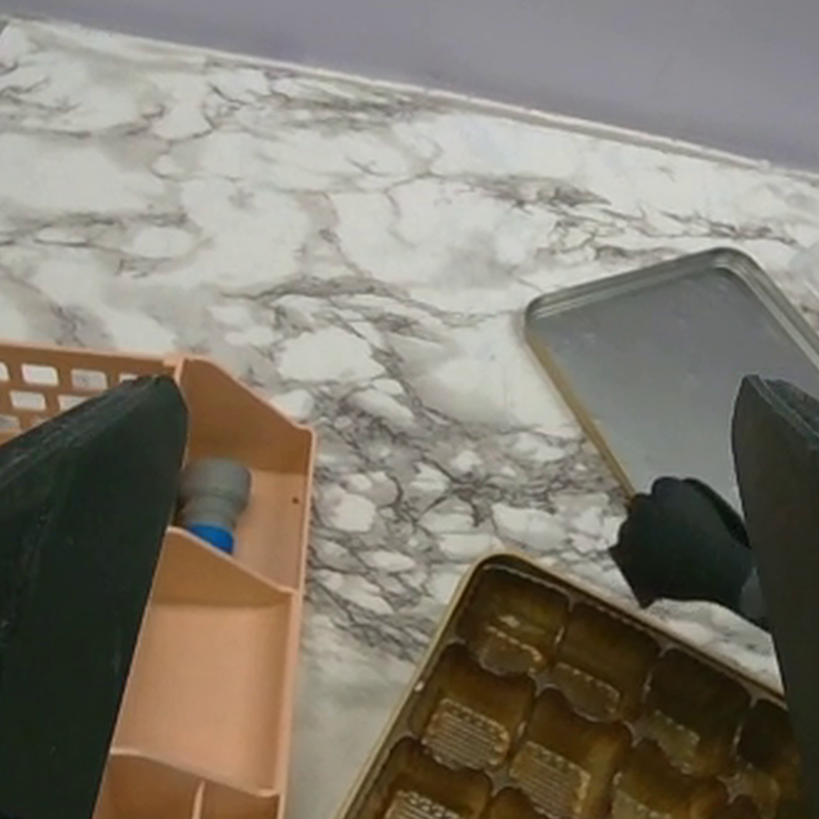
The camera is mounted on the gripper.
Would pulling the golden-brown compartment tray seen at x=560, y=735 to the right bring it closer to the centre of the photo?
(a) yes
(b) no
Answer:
(b)
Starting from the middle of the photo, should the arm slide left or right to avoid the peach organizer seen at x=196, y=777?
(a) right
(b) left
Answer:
(a)
